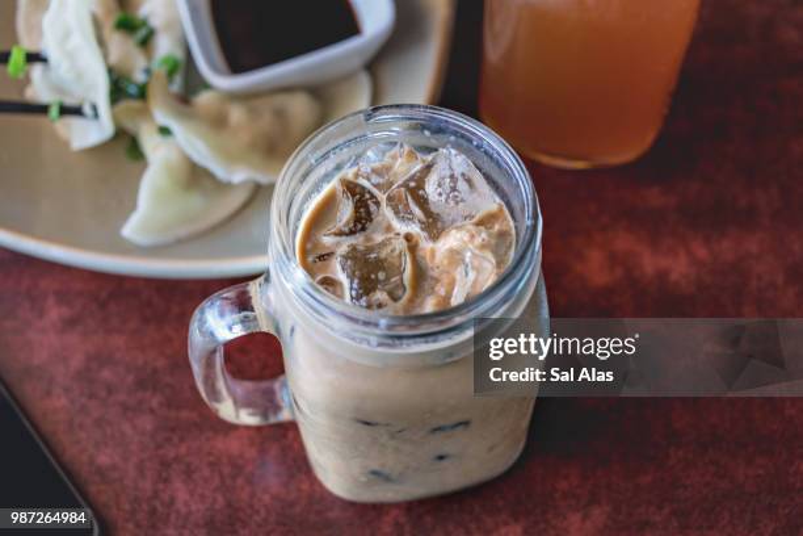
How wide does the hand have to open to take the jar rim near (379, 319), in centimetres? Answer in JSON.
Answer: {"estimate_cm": 7.3}
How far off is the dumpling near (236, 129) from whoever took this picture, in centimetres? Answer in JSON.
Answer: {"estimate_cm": 56.1}
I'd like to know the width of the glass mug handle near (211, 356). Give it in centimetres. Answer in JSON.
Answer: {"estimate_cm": 2.8}
